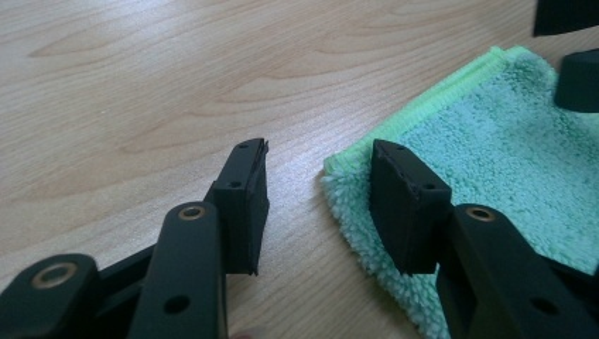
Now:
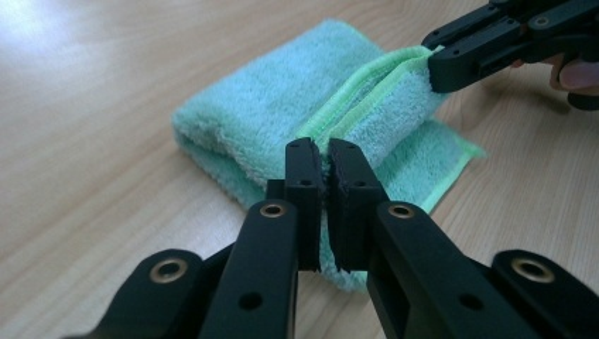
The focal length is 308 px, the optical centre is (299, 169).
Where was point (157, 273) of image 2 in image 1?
on the gripper
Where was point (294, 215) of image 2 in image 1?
on the gripper
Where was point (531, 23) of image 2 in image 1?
out of view
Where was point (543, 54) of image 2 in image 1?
out of view
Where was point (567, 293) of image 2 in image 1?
on the gripper
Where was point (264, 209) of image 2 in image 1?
on the gripper
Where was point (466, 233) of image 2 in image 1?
out of view
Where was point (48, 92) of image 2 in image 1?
hidden
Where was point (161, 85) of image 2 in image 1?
hidden
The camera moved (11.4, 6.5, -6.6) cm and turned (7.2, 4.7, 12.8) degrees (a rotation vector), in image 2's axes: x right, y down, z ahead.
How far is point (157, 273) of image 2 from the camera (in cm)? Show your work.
Match in image 1: it moves with the camera, so can't triangulate
Estimated depth ~ 5.7 cm
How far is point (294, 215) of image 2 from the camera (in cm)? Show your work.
Match in image 1: it moves with the camera, so can't triangulate
Estimated depth ~ 7.2 cm
